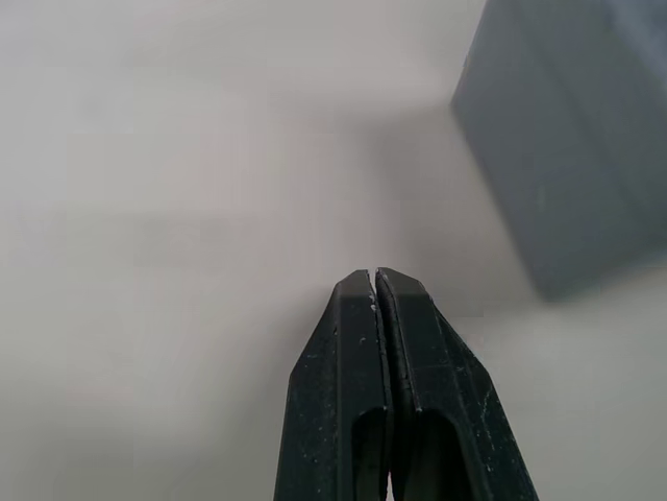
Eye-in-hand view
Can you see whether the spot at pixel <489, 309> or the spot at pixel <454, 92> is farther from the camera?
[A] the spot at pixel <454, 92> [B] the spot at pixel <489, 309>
[A] the spot at pixel <454, 92>

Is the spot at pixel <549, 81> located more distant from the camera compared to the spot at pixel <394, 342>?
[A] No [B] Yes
[B] Yes

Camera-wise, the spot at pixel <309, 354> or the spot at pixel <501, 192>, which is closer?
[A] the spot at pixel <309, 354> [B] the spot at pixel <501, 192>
[A] the spot at pixel <309, 354>

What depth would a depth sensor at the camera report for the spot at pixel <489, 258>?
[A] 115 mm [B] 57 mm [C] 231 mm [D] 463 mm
[A] 115 mm

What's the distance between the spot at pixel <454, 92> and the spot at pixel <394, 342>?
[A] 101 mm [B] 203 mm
[A] 101 mm

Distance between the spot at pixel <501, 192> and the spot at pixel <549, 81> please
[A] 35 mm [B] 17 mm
[A] 35 mm

